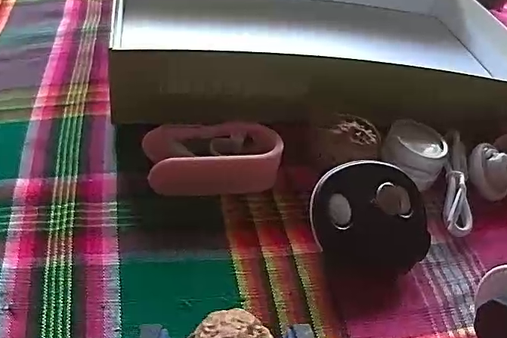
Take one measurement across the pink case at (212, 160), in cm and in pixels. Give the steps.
Real size ≈ 2.6 cm
Edge pixels: (211, 125), (214, 196)
Size in pixels = √((214 - 211)² + (196 - 125)²) = 71 px
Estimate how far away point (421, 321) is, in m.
0.142
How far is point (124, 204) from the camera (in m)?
0.162
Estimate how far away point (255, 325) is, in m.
0.110
